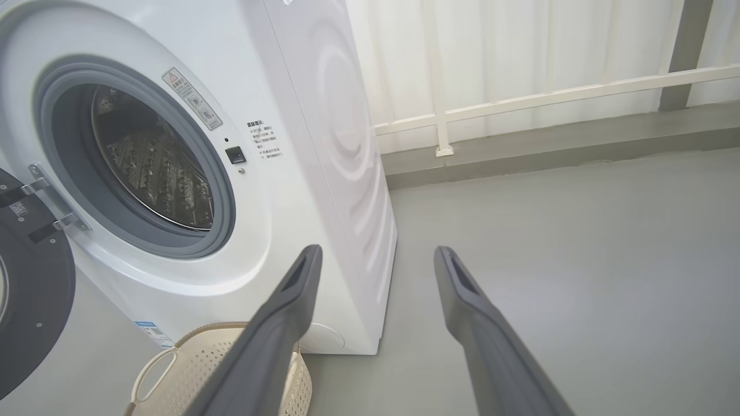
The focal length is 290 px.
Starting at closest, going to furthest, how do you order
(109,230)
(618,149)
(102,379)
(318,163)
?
(318,163)
(109,230)
(102,379)
(618,149)

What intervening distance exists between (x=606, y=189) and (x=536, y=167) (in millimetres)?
221

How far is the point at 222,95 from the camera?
0.977 ft

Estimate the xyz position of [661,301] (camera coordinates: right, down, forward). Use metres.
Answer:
(0.523, 0.169, 0.483)

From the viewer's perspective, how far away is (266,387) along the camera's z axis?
56 millimetres

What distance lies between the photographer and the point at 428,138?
3.680 ft

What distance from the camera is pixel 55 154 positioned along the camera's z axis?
0.40 m

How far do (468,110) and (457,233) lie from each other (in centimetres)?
47.0

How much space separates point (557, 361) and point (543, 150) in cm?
71.3

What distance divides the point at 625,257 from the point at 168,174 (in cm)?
94.9

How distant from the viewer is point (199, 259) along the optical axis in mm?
484

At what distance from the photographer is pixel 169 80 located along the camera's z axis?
31.6cm

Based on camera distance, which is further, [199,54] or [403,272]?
[403,272]

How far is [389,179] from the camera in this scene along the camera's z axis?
3.501ft

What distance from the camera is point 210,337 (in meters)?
0.54

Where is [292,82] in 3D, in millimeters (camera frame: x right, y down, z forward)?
(-86, -140, 319)

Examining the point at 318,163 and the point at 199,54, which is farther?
the point at 318,163

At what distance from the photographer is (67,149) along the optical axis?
0.42 m

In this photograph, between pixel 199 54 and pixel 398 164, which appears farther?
pixel 398 164

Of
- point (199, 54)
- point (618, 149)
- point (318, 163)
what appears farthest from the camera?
point (618, 149)

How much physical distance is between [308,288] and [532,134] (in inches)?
47.01

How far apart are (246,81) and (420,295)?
0.54 m

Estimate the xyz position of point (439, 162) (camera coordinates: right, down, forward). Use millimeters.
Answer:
(262, -166, 1048)
